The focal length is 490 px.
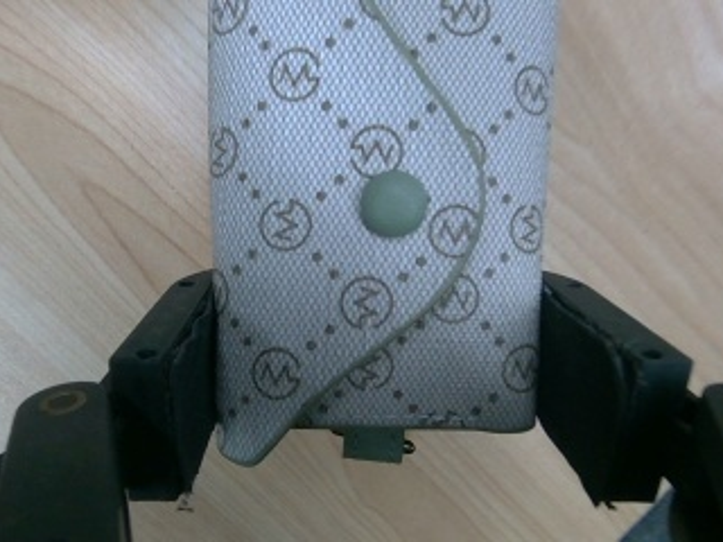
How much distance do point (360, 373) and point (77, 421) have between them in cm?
4.3

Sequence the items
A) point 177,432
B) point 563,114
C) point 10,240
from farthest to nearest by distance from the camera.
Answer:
point 563,114
point 10,240
point 177,432

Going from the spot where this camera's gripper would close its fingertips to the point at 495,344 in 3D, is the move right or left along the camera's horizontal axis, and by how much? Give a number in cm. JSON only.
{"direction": "right", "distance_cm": 2.1}

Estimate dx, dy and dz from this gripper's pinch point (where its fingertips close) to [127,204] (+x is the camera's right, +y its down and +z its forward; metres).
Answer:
(-0.073, -0.027, 0.032)

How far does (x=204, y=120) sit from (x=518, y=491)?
169mm

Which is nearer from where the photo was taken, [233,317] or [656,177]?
[233,317]

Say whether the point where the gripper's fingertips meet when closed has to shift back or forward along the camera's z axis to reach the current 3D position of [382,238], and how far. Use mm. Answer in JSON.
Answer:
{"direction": "back", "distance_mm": 33}

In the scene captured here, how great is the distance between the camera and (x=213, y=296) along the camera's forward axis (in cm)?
8.6

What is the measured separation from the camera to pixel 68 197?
5.54 inches

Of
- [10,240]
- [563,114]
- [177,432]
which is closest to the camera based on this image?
[177,432]

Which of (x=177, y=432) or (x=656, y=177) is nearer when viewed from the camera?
(x=177, y=432)

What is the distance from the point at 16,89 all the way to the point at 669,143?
0.21m

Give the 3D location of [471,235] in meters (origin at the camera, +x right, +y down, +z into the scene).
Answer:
(0.018, -0.006, 0.080)

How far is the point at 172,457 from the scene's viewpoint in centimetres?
6.8

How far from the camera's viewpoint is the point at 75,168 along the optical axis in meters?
0.14

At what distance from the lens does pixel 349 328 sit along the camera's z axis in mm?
82

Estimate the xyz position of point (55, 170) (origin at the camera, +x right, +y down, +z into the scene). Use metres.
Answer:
(-0.091, -0.030, 0.139)

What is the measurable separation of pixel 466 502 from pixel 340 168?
0.15m

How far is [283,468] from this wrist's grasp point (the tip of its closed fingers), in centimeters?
8.3

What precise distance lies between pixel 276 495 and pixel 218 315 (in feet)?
0.34

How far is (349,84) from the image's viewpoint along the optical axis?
3.01 inches

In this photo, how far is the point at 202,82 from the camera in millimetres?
146

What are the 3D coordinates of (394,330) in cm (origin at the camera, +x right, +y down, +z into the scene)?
(0.5, 1.0, 8.2)

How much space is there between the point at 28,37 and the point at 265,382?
12.8 cm

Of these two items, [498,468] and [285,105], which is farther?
[498,468]

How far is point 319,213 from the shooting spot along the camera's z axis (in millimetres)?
79

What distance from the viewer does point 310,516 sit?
0.549ft
